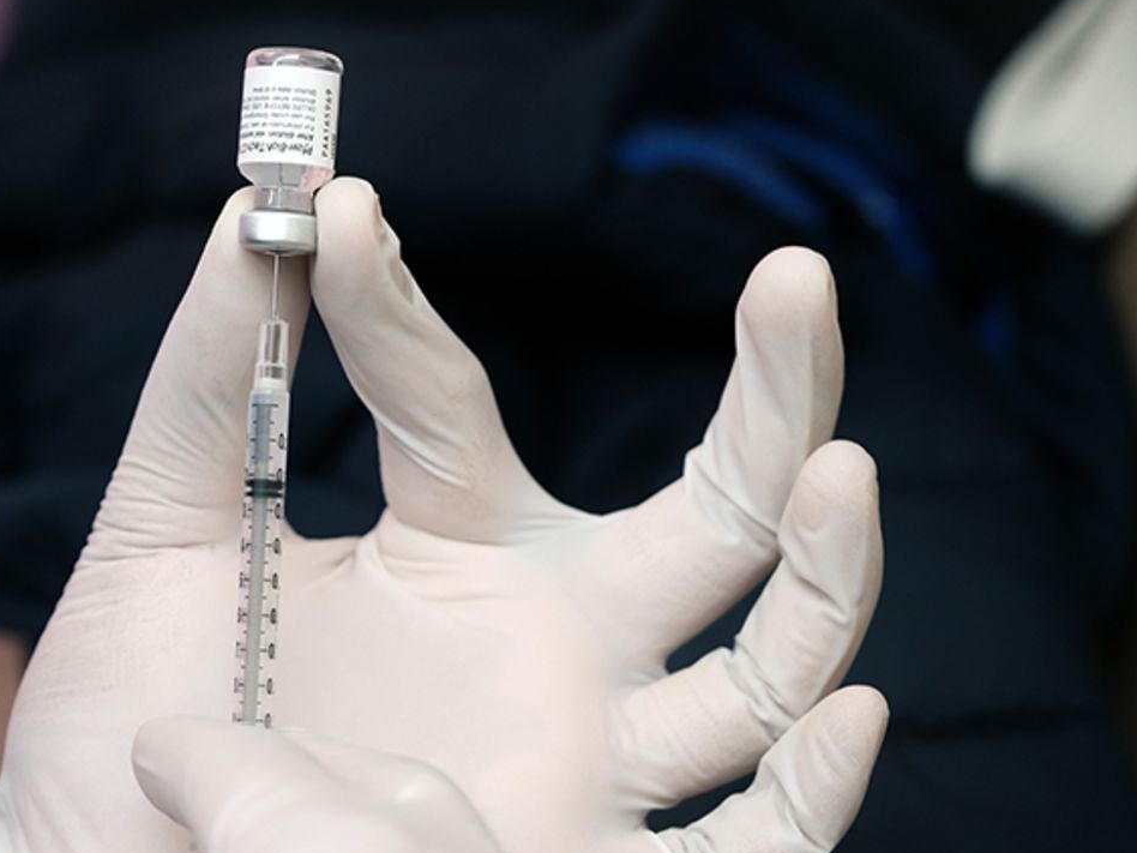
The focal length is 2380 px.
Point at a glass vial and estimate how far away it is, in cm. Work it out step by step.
Location: (287, 144)
Endpoints: (277, 254), (294, 47)
Size in the image = √((294 - 277)² + (254 - 47)²) = 208 px
Actual size ≈ 3.7 cm
Distance from the camera = focal length × actual size / size in the image = 2380 × 3.7 / 208 = 42.3 cm
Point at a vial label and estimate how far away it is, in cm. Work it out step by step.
Location: (288, 116)
Endpoints: (260, 162), (318, 67)
Size in the image = √((318 - 260)² + (162 - 67)²) = 111 px
Actual size ≈ 1.9 cm
Distance from the camera = focal length × actual size / size in the image = 2380 × 1.9 / 111 = 40.7 cm
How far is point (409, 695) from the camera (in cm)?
45.0
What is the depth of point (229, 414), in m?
0.447
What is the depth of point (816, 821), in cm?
41.7
